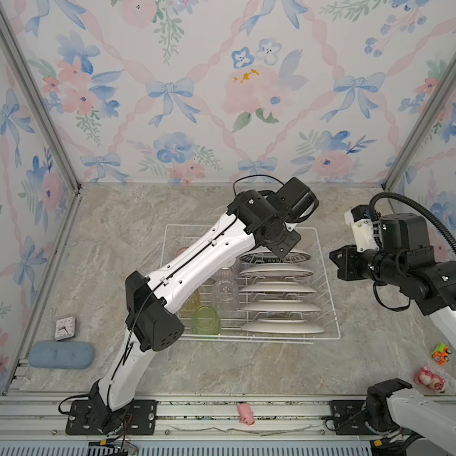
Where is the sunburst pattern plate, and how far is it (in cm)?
(276, 272), 94.0 cm
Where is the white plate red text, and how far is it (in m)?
(268, 286), 0.845 m
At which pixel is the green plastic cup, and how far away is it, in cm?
(205, 318), 79.8 cm
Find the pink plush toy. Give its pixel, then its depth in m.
(424, 376), 0.783 m
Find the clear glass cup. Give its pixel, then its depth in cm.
(226, 293), 84.0 cm
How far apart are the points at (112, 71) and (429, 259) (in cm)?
90.1
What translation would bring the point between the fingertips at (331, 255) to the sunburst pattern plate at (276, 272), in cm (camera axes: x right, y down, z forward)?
-8.4, 7.1, 20.0
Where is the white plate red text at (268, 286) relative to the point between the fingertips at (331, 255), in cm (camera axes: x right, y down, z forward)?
-12.3, 9.3, 10.6
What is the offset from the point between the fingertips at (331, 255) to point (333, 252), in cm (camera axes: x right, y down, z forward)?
0.0, -0.7, -1.4
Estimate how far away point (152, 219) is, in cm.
112.8
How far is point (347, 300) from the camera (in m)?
0.94
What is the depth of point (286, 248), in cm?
68.9
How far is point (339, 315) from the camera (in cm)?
91.5
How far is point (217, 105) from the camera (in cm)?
101.8
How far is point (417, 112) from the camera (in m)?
1.03
